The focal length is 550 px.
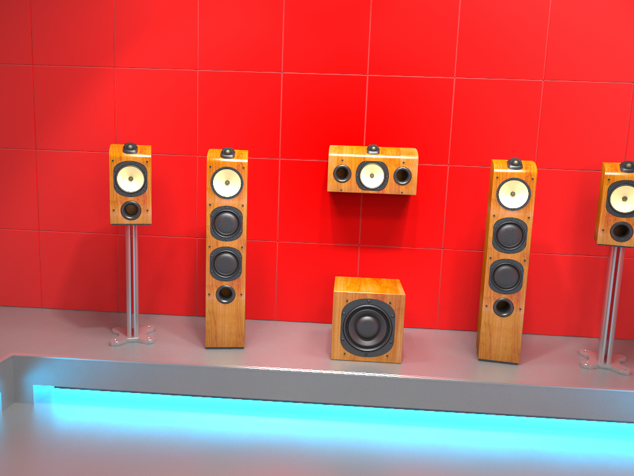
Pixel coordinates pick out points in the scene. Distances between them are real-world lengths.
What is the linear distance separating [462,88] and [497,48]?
288mm

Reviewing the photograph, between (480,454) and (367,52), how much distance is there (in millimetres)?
2194

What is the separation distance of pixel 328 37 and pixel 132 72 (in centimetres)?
118

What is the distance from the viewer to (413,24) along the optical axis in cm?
313

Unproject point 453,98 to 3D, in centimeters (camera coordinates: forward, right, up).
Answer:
(318, 79, 80)

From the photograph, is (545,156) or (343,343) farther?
(545,156)

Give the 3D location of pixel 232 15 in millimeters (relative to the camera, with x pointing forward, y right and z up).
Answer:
(3179, -489, 1289)

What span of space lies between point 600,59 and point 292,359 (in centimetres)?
239

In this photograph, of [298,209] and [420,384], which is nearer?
[420,384]

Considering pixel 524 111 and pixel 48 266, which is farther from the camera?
pixel 48 266

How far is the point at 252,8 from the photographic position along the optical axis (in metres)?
3.17

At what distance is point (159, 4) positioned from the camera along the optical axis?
3.19 metres

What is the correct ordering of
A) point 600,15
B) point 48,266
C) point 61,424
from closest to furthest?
point 61,424 → point 600,15 → point 48,266

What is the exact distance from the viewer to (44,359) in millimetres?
2702

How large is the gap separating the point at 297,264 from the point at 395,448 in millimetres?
1289

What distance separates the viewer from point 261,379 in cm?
265

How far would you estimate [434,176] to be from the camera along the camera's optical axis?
3.24 meters

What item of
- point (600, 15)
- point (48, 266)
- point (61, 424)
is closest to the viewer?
point (61, 424)

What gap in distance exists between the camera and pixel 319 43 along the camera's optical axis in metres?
3.17

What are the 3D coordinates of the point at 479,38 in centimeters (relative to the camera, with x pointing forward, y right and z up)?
(312, 92, 113)

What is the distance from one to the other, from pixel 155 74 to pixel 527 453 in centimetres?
282

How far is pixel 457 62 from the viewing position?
3143mm

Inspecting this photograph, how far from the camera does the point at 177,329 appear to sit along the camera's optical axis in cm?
319
